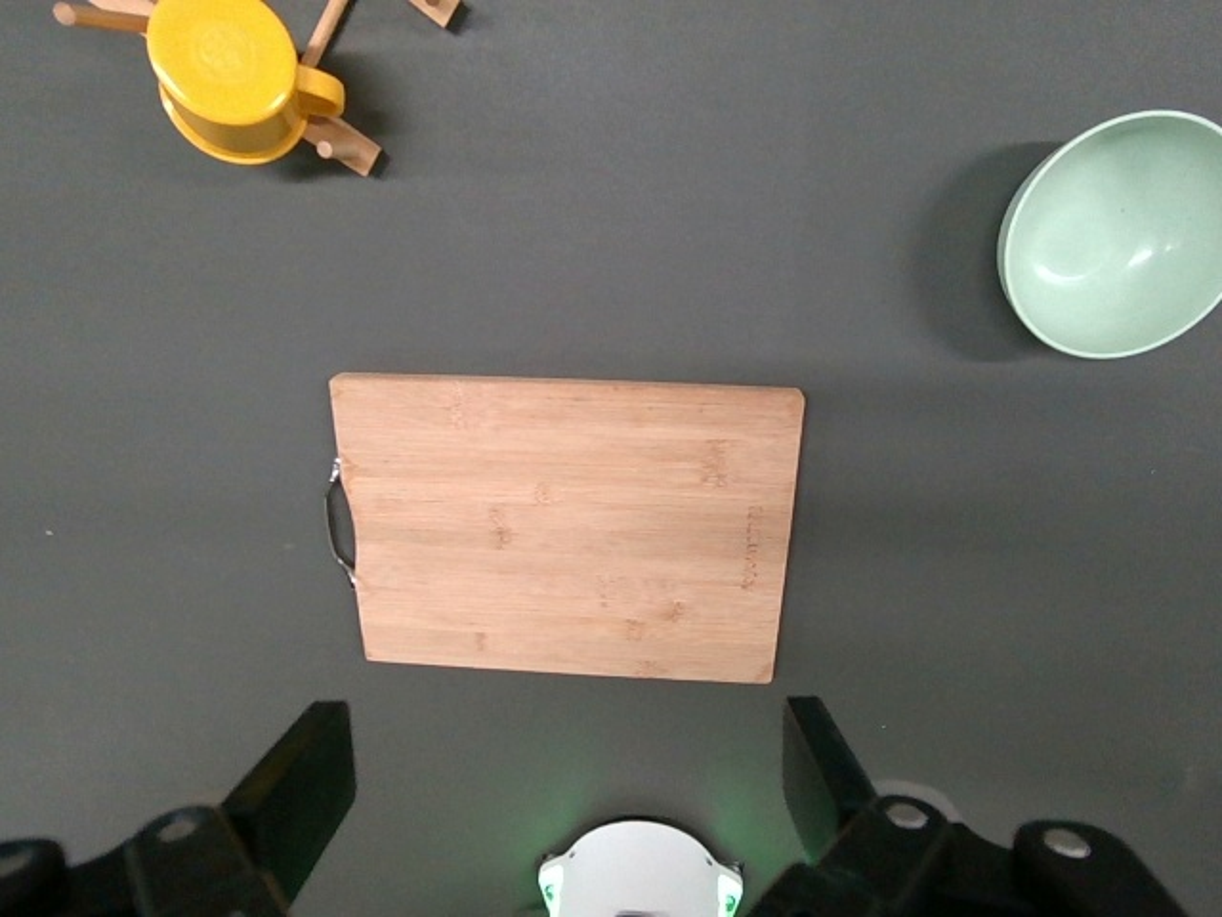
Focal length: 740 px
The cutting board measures 0.327 m across.
